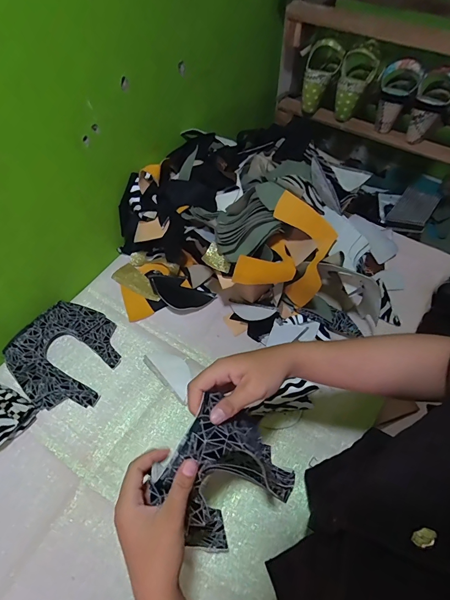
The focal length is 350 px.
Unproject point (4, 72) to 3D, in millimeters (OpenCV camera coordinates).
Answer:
(-271, -277, 426)

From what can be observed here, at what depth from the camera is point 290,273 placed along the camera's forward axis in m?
0.616

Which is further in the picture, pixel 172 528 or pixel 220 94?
pixel 220 94

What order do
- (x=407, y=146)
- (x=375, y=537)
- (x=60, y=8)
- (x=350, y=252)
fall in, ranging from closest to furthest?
(x=375, y=537)
(x=60, y=8)
(x=350, y=252)
(x=407, y=146)

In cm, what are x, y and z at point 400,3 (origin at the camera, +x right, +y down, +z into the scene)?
(38.3, -64.6, 79.4)

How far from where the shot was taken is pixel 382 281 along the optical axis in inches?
28.90

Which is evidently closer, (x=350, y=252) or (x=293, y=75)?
(x=350, y=252)

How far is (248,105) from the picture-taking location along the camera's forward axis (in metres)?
0.841

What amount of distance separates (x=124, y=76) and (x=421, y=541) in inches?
27.27

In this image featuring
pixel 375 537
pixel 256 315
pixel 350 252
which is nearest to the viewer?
pixel 375 537

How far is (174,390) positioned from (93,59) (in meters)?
0.534

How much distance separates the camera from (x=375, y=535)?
0.759 ft

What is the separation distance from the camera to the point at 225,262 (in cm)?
61.0

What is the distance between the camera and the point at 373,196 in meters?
0.998

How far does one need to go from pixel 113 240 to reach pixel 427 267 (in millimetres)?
684

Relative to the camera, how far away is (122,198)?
27.85 inches

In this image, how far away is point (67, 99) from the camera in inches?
20.12

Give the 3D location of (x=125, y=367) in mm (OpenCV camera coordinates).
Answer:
(-185, 127, 631)

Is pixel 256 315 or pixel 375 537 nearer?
pixel 375 537

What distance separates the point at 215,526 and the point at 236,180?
573 mm

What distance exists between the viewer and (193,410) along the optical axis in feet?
1.122

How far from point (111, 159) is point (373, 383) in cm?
56.9

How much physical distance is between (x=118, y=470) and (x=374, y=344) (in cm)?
43.2
